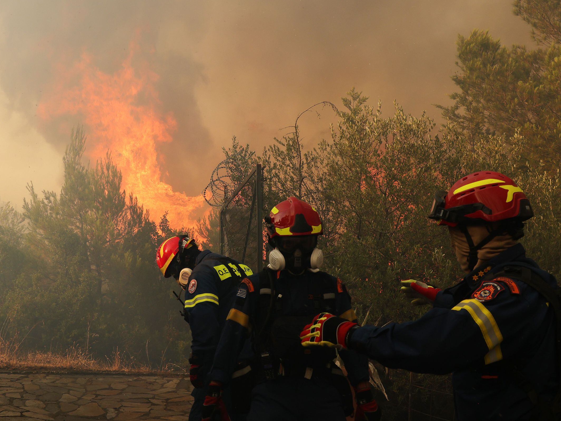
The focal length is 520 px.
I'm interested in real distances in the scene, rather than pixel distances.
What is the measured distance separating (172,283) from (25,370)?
51.9 feet

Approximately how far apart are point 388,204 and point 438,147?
196cm

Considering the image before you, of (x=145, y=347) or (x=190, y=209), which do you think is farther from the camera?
(x=190, y=209)

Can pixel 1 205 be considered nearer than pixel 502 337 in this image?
No

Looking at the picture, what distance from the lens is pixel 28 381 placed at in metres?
9.08

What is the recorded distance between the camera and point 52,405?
7511mm

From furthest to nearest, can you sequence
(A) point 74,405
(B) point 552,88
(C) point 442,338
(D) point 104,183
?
1. (D) point 104,183
2. (B) point 552,88
3. (A) point 74,405
4. (C) point 442,338

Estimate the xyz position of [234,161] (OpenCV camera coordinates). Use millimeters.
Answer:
(-1666, -1724, 18694)

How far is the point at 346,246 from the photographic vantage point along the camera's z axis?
9.80 meters

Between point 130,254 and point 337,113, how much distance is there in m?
17.6

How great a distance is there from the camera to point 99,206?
96.2ft

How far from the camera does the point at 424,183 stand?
10.6m

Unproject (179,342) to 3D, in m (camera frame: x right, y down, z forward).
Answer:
(-4.44, 5.80, 22.29)

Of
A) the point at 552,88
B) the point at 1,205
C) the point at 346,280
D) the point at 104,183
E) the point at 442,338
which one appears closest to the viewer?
the point at 442,338

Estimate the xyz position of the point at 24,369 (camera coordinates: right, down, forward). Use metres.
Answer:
(-5.31, 3.29, 10.17)

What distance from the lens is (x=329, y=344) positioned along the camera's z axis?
8.84ft

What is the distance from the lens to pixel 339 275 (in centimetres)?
949

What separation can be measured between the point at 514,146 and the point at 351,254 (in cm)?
930

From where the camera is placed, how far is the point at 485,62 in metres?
20.7

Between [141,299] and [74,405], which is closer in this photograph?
[74,405]

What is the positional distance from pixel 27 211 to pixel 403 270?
26236 millimetres

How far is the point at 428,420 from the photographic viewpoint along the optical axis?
683 centimetres

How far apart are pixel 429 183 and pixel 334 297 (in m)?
7.40
